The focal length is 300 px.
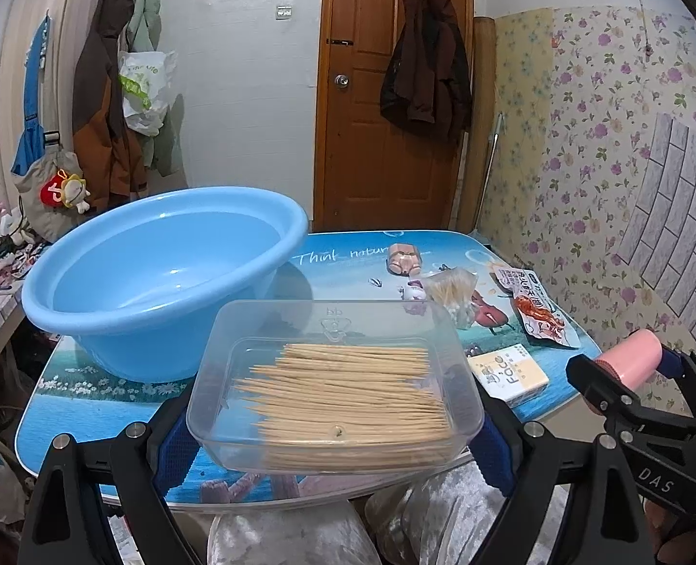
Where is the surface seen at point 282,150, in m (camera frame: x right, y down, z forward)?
(-0.349, -0.718, 1.468)

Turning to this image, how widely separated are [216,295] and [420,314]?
9.6 cm

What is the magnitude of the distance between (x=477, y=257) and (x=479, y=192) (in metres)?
1.361

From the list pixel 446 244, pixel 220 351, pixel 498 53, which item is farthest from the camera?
pixel 498 53

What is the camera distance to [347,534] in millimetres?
156

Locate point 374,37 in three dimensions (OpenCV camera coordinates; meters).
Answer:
(0.158, -1.306, 1.186)

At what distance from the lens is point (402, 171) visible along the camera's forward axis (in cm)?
165.1

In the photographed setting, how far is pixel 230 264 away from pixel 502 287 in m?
0.334

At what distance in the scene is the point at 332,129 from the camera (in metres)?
1.451

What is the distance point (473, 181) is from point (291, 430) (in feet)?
5.939

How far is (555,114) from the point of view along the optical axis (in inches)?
37.66

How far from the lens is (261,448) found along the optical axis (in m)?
0.073

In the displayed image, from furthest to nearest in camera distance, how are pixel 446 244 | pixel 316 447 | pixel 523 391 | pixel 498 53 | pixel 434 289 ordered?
pixel 498 53, pixel 446 244, pixel 434 289, pixel 523 391, pixel 316 447

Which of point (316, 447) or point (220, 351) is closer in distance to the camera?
point (316, 447)

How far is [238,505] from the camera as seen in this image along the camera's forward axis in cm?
12.3

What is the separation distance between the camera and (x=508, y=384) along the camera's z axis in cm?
18.5

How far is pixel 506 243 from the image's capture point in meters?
1.471

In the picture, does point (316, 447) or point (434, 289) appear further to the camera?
point (434, 289)

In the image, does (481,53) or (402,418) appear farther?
(481,53)

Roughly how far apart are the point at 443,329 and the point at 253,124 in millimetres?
1600

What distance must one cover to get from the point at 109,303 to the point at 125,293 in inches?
0.96

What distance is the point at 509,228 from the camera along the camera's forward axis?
143.8 centimetres

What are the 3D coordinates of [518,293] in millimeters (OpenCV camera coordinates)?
(206, 12, 316)
